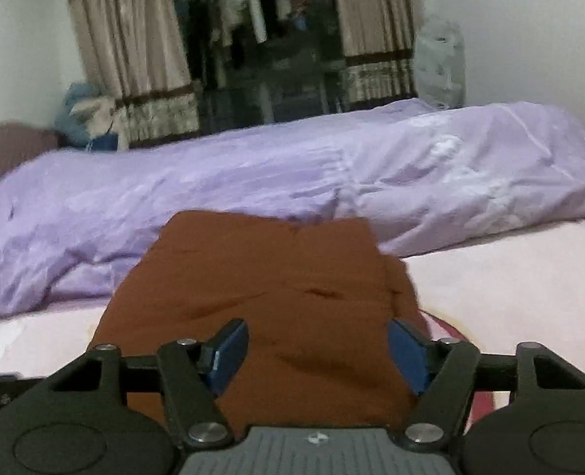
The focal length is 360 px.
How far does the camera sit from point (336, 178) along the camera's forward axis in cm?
61.8

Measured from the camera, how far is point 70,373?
73 millimetres

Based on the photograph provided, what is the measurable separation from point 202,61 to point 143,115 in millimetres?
1109

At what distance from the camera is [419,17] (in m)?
2.150

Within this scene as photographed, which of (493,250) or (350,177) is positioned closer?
(493,250)

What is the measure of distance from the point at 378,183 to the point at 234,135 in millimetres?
1271

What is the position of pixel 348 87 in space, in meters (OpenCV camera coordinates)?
(0.366, -1.012, 2.316)

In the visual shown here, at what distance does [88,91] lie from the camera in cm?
233.5

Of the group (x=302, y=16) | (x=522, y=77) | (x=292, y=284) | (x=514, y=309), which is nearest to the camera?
(x=292, y=284)

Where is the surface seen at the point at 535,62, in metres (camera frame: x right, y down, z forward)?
(1.108, -0.814, 1.286)

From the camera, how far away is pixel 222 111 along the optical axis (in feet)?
10.761

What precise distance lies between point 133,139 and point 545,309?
2.465m

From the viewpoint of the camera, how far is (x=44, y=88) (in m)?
2.151

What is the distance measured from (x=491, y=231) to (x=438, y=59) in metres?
2.057

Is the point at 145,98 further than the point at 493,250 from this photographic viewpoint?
Yes

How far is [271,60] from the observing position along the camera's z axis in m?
3.085

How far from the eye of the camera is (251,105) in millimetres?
3290

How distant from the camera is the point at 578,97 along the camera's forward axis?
1065mm

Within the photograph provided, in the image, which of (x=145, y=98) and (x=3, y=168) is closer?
(x=3, y=168)

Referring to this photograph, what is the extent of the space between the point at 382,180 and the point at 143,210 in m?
0.455

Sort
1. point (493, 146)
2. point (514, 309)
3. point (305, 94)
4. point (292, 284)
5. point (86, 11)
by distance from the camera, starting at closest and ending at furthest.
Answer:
point (292, 284), point (514, 309), point (493, 146), point (86, 11), point (305, 94)

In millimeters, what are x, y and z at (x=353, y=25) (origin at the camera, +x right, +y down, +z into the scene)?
(385, -1425, 2158)

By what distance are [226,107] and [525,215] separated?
3213 mm
